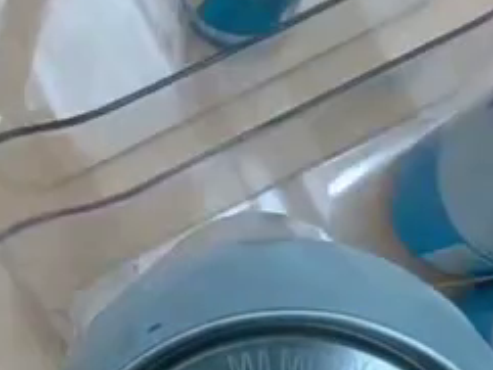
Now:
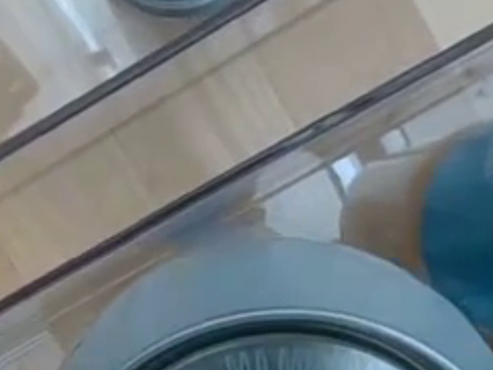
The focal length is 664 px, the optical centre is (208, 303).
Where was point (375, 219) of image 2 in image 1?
[365, 193]
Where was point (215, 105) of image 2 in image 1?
[262, 112]
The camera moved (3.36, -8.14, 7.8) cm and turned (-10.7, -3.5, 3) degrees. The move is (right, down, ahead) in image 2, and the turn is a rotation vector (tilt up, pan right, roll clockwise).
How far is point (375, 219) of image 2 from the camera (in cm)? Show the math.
In image 1: (365, 193)
Lens distortion: small
Without the rotation = (365, 193) rotated by (10.7, 3.5, -3) degrees = (408, 47)
Shift in y = 47 - 219 = -172 px
Pixels from centre = 47 - 303 = -256 px
Depth = (focal length · move down - pixels from centre · move ahead) / shift = (664 · (-8.14) - (-256) · 7.8) / (-172) = (-5404.96 - (-1996.8)) / (-172) = -3408.16 / (-172) = 19.8 cm
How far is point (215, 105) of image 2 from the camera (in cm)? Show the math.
In image 1: (262, 112)
Lens distortion: small
Without the rotation = (262, 112) rotated by (10.7, 3.5, -3) degrees = (295, -38)
Shift in y = -38 - 105 = -143 px
Pixels from centre = -38 - 303 = -341 px
Depth = (focal length · move down - pixels from centre · move ahead) / shift = (664 · (-8.14) - (-341) · 7.8) / (-143) = (-5404.96 - (-2659.8)) / (-143) = -2745.16 / (-143) = 19.2 cm
